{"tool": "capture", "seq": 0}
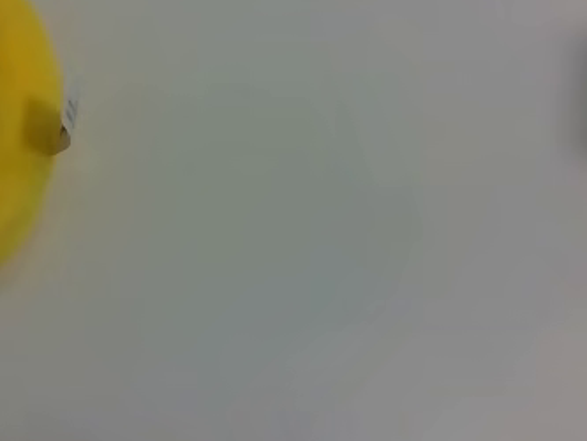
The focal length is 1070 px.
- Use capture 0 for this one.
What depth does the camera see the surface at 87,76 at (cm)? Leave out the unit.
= 37.9
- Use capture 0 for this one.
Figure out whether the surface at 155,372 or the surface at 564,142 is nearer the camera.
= surface at 155,372
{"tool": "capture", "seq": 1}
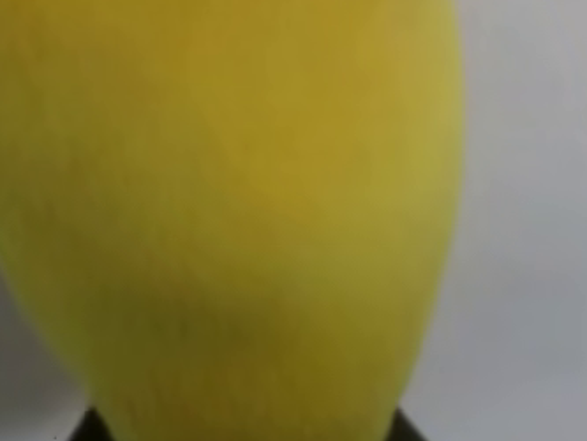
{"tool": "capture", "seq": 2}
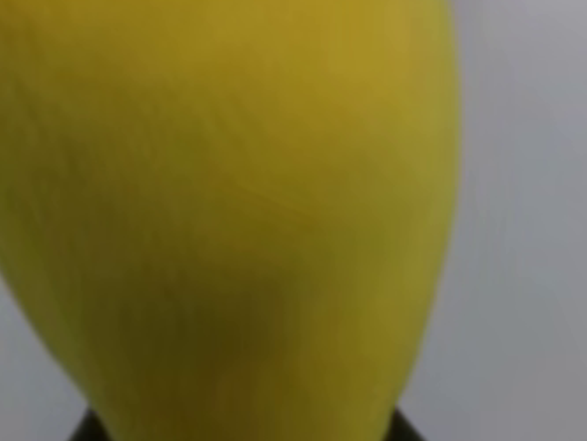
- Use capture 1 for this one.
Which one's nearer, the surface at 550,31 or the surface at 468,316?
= surface at 550,31
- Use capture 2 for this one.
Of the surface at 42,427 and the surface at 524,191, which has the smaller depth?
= surface at 42,427
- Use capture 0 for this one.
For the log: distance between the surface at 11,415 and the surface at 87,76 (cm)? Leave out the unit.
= 12.5
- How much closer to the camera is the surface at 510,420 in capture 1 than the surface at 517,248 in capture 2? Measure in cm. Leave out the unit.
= 19.5
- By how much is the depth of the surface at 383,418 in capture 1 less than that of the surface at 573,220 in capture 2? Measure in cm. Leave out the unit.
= 26.4
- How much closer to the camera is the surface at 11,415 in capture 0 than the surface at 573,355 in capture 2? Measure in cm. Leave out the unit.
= 5.5
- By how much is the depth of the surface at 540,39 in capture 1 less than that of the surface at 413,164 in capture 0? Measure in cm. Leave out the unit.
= 24.8
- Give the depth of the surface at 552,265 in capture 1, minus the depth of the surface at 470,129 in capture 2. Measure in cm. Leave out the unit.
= -19.7
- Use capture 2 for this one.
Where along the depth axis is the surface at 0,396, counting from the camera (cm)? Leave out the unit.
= 33.0
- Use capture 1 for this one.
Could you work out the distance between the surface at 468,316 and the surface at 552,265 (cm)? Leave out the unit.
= 1.3
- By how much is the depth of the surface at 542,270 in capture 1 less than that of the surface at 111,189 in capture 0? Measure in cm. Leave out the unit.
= 20.7
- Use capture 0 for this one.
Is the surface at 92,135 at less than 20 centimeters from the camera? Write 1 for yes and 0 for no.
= 0
